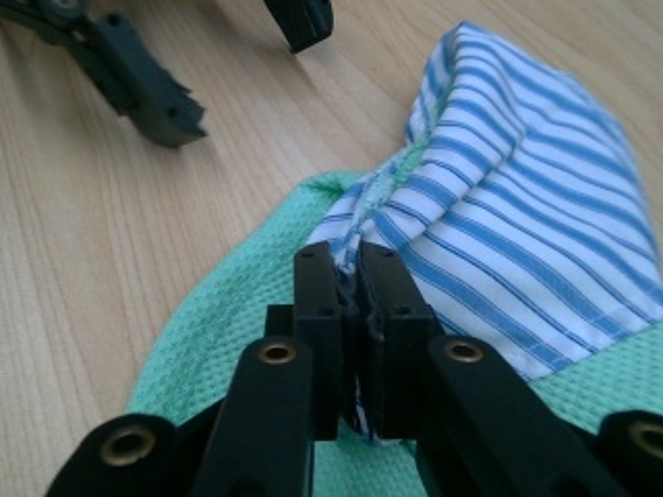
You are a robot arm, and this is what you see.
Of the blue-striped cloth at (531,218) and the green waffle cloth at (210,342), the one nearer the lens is the green waffle cloth.
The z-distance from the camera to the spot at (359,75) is 18.3 centimetres.
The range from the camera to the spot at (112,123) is 14.8 centimetres.
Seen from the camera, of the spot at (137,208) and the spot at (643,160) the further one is the spot at (643,160).
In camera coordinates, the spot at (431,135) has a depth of 12.8 centimetres.
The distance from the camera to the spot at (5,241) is 12.1 centimetres.
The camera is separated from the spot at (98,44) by 11.8 centimetres.
